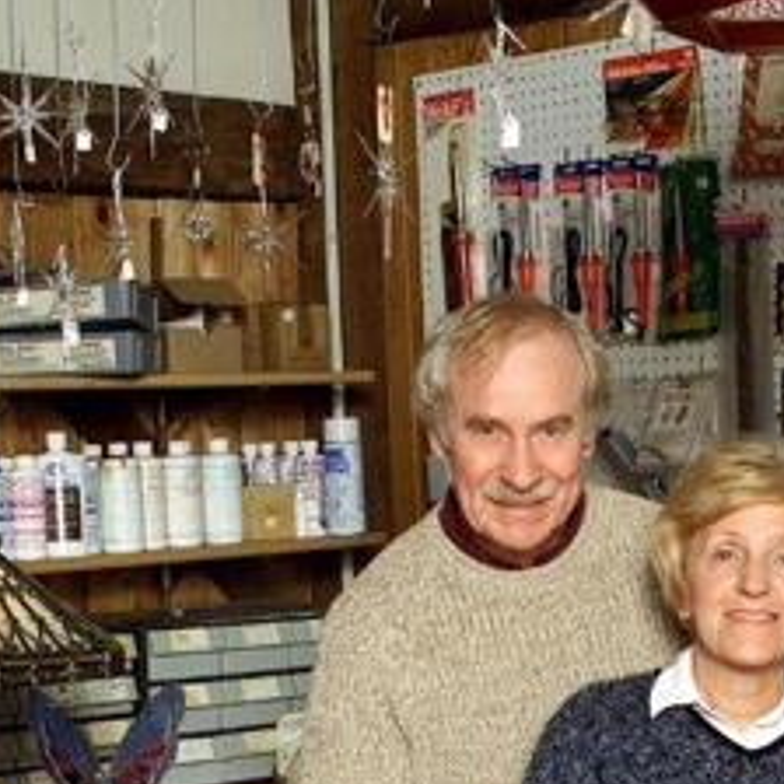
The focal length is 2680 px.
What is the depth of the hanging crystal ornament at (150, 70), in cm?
380.7
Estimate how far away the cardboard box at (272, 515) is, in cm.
493.0
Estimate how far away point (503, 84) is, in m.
3.268
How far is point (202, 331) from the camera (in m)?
4.801
